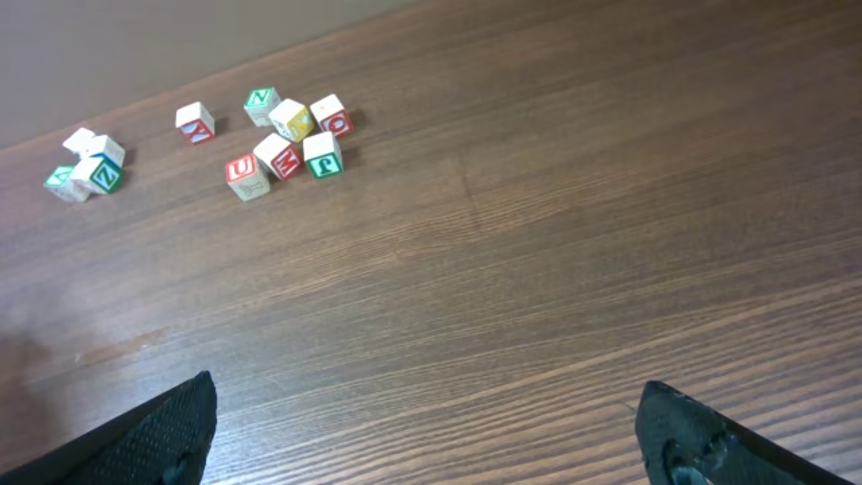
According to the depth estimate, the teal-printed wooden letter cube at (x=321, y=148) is 42 cm from the camera.
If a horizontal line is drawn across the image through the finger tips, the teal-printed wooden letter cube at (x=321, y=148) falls above it.
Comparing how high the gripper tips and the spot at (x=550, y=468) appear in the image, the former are higher.
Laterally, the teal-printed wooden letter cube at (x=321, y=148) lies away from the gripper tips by 10 cm to the left.
